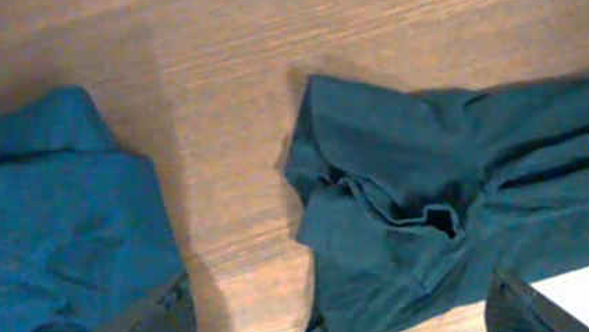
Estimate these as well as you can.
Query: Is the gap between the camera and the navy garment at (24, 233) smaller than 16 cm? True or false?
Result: False.
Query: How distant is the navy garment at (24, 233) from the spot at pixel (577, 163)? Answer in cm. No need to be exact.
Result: 47
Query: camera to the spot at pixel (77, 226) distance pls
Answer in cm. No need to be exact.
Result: 39
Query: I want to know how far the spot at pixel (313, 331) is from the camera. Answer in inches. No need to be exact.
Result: 15
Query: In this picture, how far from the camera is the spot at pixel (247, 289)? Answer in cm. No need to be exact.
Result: 41
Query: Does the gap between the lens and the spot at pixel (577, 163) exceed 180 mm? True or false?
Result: True.
